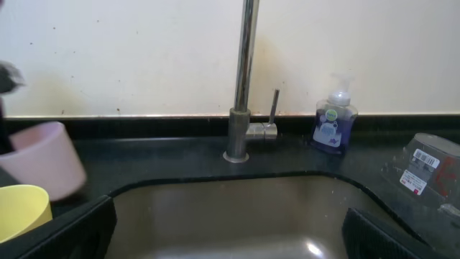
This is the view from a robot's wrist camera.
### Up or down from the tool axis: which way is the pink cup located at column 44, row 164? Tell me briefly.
Go down.

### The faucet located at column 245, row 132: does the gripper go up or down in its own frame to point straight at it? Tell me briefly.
Shift down.

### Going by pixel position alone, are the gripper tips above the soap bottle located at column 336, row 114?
No.

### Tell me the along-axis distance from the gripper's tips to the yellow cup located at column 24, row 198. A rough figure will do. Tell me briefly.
About 9 centimetres along the axis.

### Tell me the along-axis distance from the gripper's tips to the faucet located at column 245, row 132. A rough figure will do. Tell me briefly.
About 30 centimetres along the axis.

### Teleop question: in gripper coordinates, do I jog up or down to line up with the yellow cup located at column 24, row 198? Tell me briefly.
You'd move down.

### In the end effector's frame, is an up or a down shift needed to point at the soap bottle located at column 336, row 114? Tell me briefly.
Shift down.

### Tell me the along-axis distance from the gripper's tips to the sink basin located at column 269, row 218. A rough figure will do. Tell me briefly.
About 23 centimetres along the axis.

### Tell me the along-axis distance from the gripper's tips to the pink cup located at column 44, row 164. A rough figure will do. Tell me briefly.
About 14 centimetres along the axis.

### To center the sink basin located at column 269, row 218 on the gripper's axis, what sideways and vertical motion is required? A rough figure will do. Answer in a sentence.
It's 7 centimetres to the right and 27 centimetres down in the gripper's frame.

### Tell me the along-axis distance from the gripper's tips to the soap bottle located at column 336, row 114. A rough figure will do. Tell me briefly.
About 36 centimetres along the axis.

